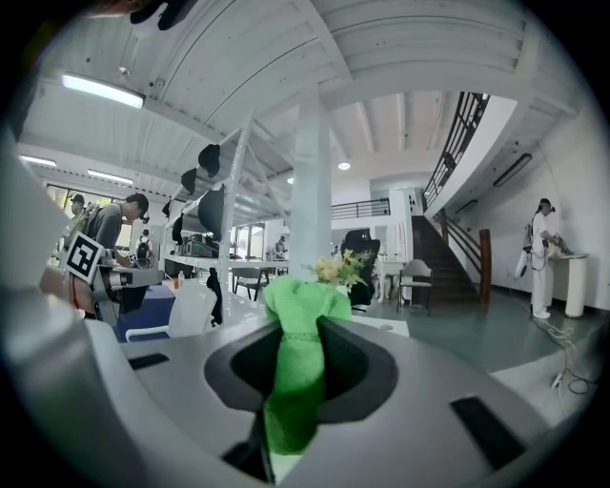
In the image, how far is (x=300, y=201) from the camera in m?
0.95

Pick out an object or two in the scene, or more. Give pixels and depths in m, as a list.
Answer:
- cloth (298, 366): 0.078 m

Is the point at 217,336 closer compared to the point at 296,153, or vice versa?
the point at 217,336

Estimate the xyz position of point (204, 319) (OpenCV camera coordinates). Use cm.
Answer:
(-43.8, 31.9, 49.3)

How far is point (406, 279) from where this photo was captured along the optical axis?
2062 millimetres

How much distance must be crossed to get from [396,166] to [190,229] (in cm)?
704.4

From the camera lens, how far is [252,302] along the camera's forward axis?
130.4 centimetres

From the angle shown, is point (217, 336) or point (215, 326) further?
point (215, 326)

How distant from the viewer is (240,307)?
45.72 inches

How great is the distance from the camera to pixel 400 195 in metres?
2.38

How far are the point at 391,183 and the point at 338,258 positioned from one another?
679.9cm

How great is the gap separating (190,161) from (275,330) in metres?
3.54

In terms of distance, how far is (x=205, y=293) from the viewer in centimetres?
58.7

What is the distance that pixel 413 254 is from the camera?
2.13 metres

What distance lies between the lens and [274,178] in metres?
1.31

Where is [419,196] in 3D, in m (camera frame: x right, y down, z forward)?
(4.646, -1.991, 4.835)

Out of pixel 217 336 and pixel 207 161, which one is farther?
pixel 207 161

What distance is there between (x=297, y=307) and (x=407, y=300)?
2.79m
